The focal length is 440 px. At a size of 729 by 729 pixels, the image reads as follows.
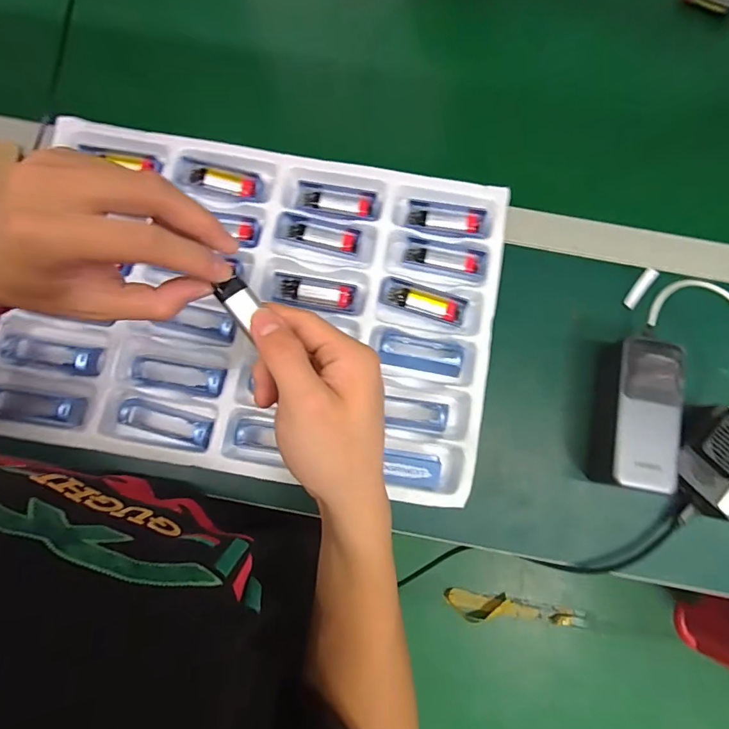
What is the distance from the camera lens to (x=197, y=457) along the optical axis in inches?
15.65

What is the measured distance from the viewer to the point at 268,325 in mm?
240

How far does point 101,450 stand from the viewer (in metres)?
0.405

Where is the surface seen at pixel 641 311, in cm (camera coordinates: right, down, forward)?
(27.6, -5.3, 41.7)

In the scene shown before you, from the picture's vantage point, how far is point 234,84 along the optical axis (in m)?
0.725

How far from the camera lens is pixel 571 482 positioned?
1.301 feet

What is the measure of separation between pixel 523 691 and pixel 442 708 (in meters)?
0.212

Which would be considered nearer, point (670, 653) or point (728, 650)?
point (728, 650)

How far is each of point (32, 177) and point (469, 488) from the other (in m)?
0.352

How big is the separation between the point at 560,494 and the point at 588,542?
4.6cm

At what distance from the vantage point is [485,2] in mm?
568

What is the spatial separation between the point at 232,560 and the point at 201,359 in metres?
0.205

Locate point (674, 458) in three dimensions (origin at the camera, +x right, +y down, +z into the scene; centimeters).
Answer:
(25.7, 7.8, 34.6)

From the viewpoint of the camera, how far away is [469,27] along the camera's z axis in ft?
1.949

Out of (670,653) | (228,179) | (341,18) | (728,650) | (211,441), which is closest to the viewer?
(211,441)

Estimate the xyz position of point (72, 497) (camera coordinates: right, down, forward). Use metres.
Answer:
(-0.183, 0.084, 0.290)

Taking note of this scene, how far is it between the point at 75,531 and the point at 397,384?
0.258 metres

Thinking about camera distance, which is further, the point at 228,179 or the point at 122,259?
the point at 228,179

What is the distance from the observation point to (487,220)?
16.58 inches

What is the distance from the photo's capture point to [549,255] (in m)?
0.439

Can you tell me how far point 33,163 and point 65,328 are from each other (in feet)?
0.918

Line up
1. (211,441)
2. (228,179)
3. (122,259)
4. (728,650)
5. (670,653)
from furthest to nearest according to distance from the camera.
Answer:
(670,653) > (728,650) > (228,179) > (211,441) > (122,259)

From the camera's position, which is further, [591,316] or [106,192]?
[591,316]
